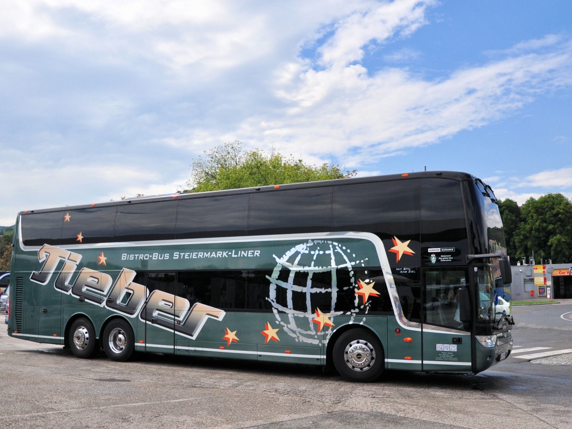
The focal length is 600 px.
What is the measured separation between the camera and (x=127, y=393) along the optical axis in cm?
984

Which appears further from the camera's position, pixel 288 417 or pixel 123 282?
pixel 123 282

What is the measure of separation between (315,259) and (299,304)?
3.15ft

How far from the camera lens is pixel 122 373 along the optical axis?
12.7m

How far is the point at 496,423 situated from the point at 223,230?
725cm

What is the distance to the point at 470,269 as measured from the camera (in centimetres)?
1042

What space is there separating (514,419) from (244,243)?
6.61 metres

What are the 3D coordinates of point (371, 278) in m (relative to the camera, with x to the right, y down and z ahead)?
(1.58, 1.20, 11.24)

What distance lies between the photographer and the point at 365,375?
11205mm

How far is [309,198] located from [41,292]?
8.58 meters

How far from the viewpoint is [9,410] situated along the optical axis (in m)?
8.17

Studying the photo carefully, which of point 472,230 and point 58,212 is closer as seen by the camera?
point 472,230

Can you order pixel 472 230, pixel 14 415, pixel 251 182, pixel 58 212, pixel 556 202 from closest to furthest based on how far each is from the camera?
1. pixel 14 415
2. pixel 472 230
3. pixel 58 212
4. pixel 251 182
5. pixel 556 202

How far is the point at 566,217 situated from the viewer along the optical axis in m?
77.9

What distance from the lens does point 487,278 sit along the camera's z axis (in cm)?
1068

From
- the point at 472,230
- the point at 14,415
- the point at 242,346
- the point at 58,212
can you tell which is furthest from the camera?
the point at 58,212

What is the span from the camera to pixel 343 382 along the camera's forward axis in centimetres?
1131

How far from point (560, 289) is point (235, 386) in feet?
214

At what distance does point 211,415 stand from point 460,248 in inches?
204

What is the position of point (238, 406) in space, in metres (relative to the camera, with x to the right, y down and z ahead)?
(-0.68, 2.78, 8.77)

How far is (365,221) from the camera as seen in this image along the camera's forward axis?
37.7 ft

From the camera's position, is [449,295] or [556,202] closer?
[449,295]

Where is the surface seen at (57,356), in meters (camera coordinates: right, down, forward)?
(-6.05, 3.78, 16.04)
